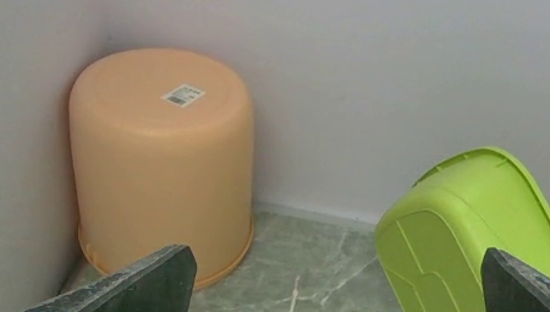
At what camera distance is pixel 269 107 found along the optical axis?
77.4 cm

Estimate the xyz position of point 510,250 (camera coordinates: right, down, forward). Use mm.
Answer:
(197, 78, 414)

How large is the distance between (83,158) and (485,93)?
1.682 feet

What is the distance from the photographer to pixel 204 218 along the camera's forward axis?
0.67 metres

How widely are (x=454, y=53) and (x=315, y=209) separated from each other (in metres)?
0.34

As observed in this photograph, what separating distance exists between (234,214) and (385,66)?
11.10 inches

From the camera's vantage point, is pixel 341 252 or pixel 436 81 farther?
pixel 341 252

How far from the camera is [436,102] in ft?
2.35

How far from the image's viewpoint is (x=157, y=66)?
68.7 cm

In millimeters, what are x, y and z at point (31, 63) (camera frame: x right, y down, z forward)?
(-239, -91, 576)

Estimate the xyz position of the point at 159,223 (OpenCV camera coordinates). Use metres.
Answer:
(-0.134, 0.081, 0.654)

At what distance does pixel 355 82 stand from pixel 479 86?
0.557ft

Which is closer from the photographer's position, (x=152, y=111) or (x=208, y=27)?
(x=152, y=111)

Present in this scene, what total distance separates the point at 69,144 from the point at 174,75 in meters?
0.15

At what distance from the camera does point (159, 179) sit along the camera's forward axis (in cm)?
61.6

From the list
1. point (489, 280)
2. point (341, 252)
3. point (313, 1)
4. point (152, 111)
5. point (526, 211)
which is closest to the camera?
point (489, 280)

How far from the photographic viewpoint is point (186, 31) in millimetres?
726

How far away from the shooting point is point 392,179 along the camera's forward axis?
81.0 centimetres

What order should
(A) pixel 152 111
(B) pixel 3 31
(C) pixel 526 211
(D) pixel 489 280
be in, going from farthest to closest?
(A) pixel 152 111, (B) pixel 3 31, (C) pixel 526 211, (D) pixel 489 280

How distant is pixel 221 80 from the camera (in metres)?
0.69

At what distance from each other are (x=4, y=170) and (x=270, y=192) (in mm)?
404

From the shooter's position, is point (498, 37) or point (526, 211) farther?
point (498, 37)

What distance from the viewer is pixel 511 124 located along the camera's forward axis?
2.342 feet
